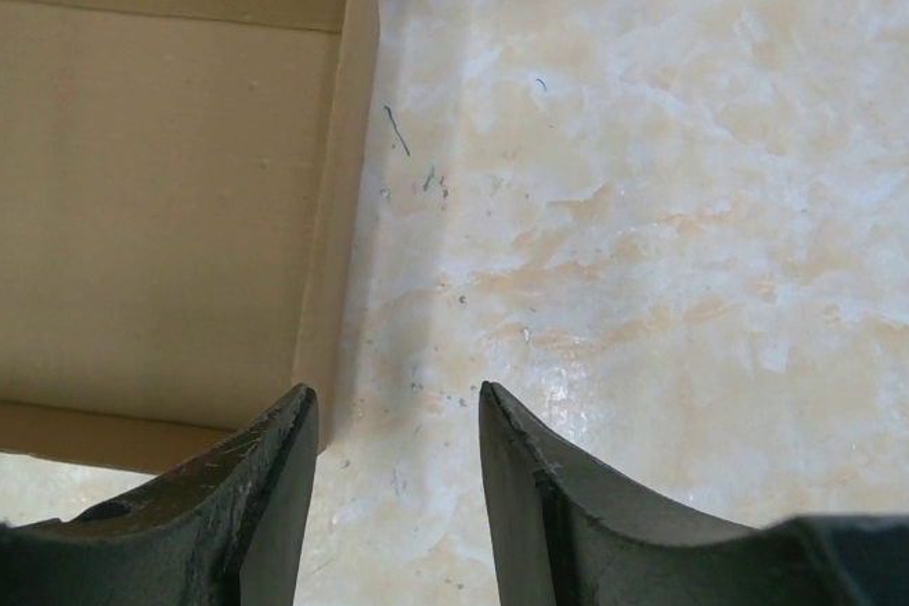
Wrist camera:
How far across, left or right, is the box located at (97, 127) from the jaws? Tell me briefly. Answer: 0.134 m left, approximately.
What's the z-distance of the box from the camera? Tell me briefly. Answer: 0.259 m.
